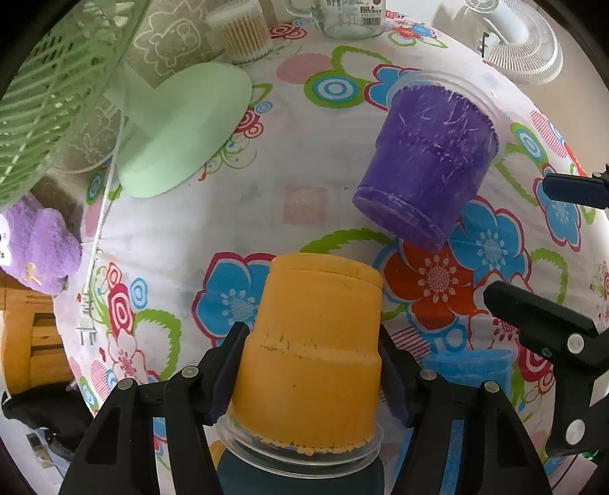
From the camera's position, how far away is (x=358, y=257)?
0.14 m

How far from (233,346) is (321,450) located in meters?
0.05

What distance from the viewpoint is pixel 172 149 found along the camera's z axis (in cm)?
15.9

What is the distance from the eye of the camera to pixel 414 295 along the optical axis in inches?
5.17

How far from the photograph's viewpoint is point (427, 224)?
0.291ft

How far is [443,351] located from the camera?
0.403 ft

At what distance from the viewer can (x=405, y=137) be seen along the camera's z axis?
0.09 metres

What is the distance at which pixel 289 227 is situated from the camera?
14.9cm

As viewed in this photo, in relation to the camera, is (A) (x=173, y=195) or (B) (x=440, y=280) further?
(A) (x=173, y=195)

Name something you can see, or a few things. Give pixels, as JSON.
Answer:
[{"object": "orange-filled clear plastic cup", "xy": [316, 354]}, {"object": "purple-filled clear cup", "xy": [426, 160]}]

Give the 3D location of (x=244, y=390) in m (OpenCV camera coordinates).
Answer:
(-0.023, 0.047, 0.077)

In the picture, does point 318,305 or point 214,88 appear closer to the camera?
point 318,305

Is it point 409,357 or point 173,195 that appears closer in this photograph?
point 409,357

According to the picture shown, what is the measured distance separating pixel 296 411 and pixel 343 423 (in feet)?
0.06

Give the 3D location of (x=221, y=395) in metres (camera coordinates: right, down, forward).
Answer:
(-0.031, 0.047, 0.071)

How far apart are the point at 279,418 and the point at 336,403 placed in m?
0.02

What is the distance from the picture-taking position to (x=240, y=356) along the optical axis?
8.8 cm

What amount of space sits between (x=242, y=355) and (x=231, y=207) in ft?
0.36
